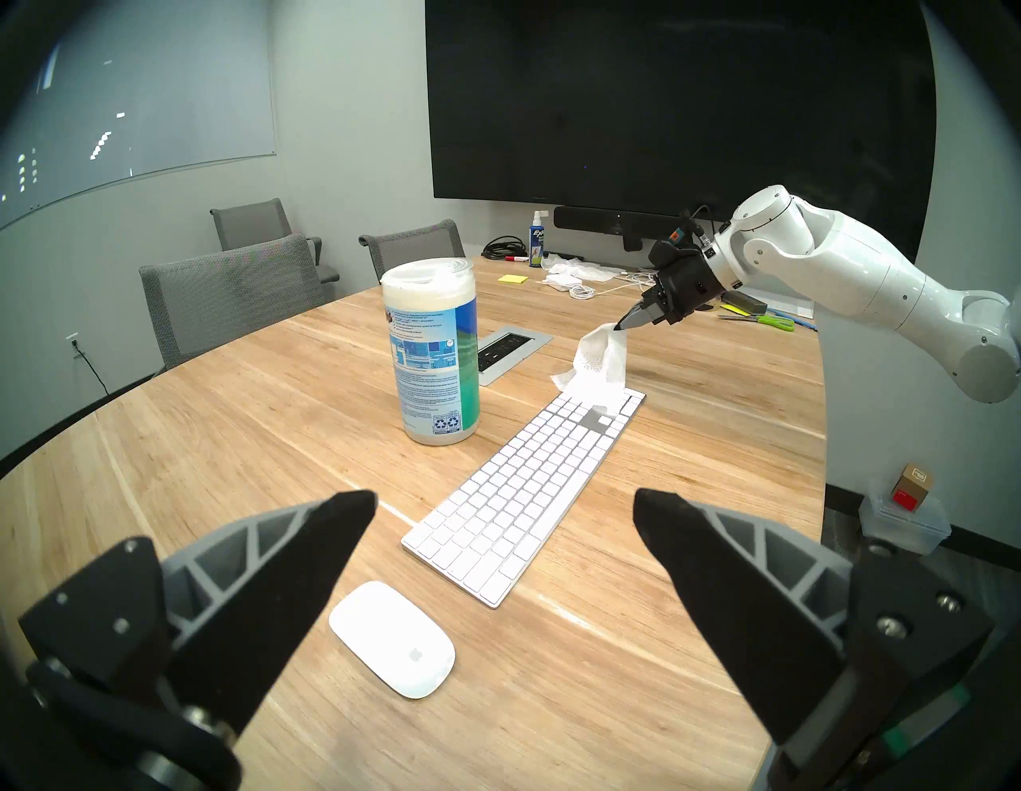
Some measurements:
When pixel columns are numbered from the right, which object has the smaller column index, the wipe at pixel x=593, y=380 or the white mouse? the wipe
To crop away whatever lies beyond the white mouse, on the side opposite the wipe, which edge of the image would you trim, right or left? left
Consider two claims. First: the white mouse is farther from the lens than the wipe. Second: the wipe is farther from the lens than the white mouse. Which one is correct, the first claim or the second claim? the second claim
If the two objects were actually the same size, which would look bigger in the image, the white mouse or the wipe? the white mouse
